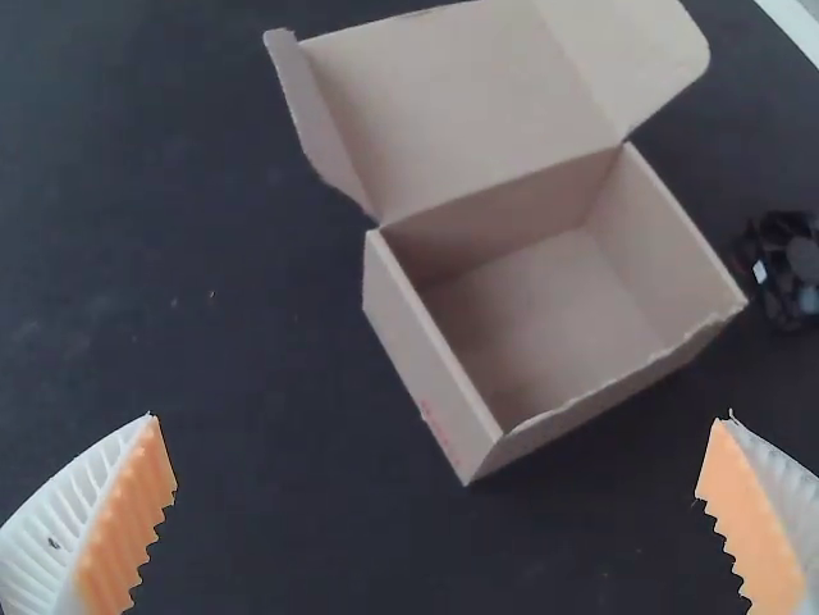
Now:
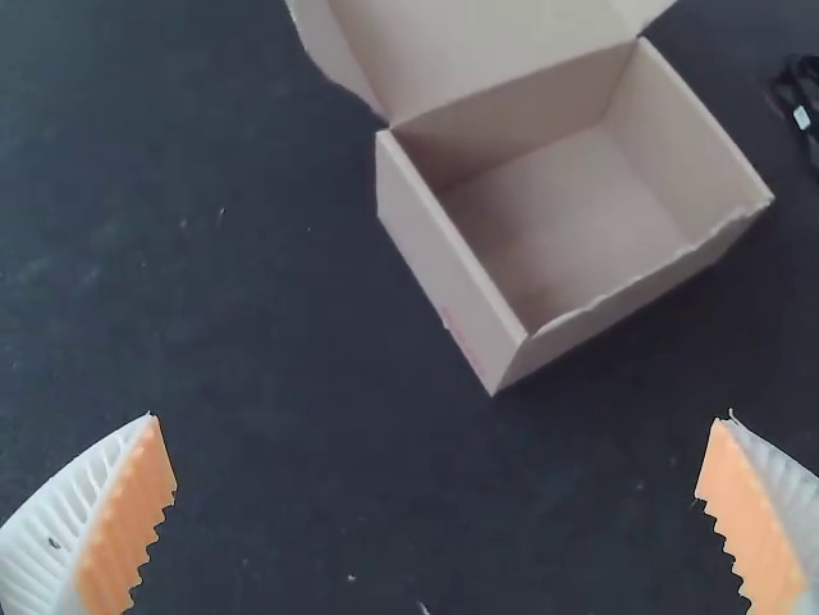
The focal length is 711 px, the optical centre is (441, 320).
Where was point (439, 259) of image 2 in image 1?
[421, 356]
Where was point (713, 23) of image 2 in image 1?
[700, 123]
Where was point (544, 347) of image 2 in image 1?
[518, 444]
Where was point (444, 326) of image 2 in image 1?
[422, 418]
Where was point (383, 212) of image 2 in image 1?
[368, 306]
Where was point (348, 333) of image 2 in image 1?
[330, 422]
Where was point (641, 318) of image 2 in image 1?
[614, 417]
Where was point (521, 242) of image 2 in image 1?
[500, 341]
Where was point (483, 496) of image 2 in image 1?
[453, 582]
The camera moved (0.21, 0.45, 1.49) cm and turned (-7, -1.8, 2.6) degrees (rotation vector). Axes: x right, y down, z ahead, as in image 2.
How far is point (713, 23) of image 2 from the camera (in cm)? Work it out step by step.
Match in image 1: (700, 123)
Lens distortion: too large to triangulate
Depth ~ 52.5 cm
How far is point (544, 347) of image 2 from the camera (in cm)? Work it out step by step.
Match in image 1: (518, 444)
Lens distortion: small
With the camera's turn undone = (518, 444) rotated by (7, 1.8, -2.6) degrees = (543, 352)
Disparity in y = 352 - 347 = 5 px, too small to triangulate
Depth ~ 34.1 cm
